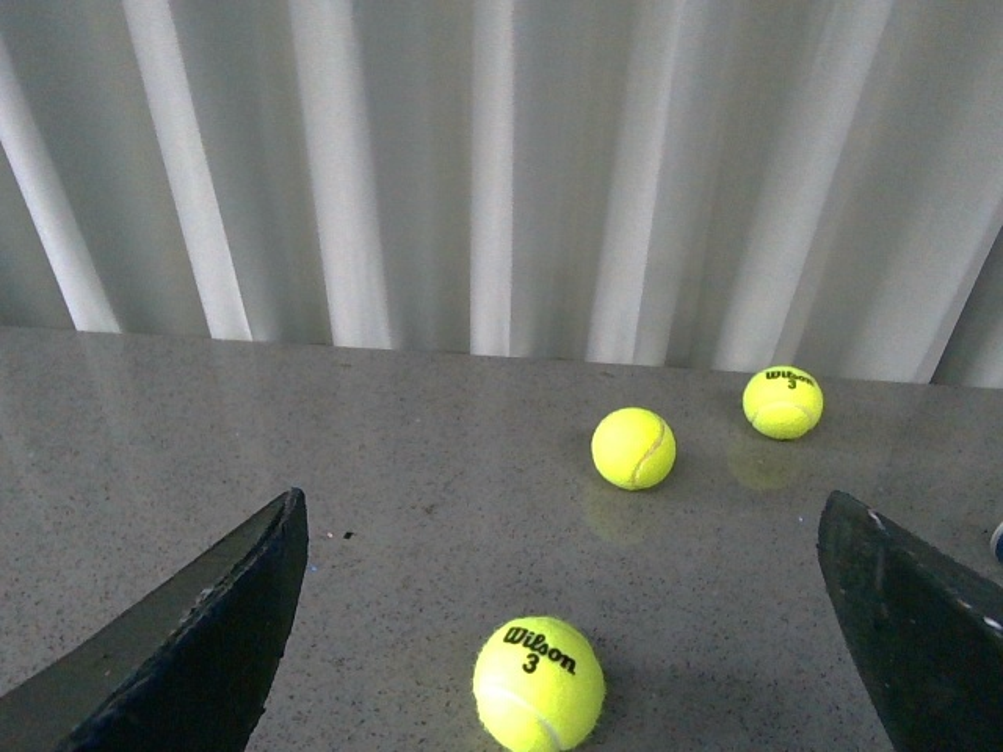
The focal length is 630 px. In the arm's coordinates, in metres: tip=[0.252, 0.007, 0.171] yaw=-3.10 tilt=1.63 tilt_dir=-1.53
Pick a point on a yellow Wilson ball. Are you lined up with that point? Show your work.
Yellow Wilson ball: at (536, 683)
Spot straight below the gripper: below the picture
Offset right in the picture ≈ 0.014 m
Offset up in the picture ≈ 0.126 m
Picture right, in the arm's axes = (cos(yaw), sin(yaw)) = (cos(-3.10), sin(-3.10)) = (-0.999, -0.042)
Picture up, in the arm's axes = (-sin(yaw), cos(yaw)) = (0.042, -0.999)
Move = offset right × picture right + offset up × picture up = 0.014 × (-0.999, -0.042) + 0.126 × (0.042, -0.999) = (-0.009, -0.126) m
Goal = tip + move = (0.252, 0.007) + (-0.009, -0.126) = (0.243, -0.119) m
Distance to move = √((-0.009)² + (-0.126)²) = 0.126 m
Lined up (within 0.02 m)? 0.126 ≥ 0.02, so no
